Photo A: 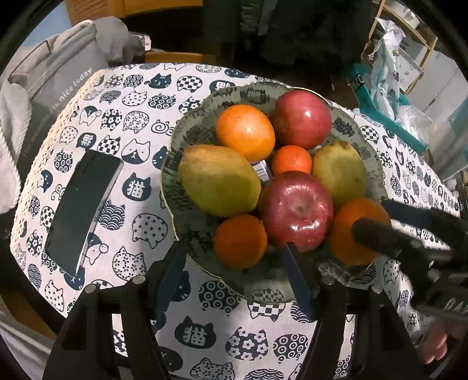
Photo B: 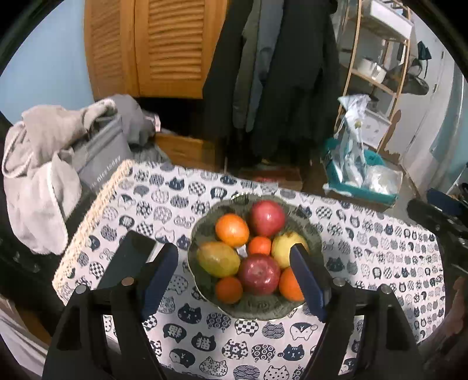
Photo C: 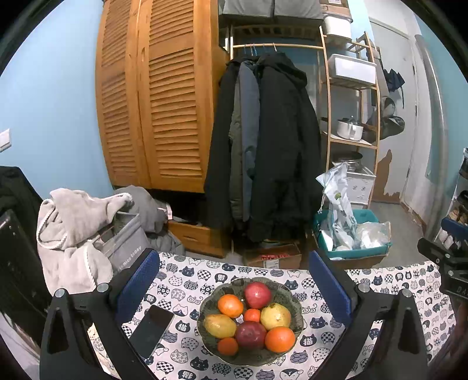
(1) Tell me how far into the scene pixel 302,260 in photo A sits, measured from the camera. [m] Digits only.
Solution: 0.089
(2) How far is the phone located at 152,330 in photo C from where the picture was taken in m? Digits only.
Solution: 0.322
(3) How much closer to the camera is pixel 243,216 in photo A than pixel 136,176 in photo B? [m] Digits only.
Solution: 0.273
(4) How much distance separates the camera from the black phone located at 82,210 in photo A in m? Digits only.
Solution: 0.160
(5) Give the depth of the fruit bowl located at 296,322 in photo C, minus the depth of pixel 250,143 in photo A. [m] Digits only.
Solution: 0.168
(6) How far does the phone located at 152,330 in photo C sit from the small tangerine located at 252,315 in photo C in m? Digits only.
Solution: 0.255
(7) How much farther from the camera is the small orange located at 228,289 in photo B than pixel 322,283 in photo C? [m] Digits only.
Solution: 0.163
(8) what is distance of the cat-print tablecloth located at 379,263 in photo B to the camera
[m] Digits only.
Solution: 0.323
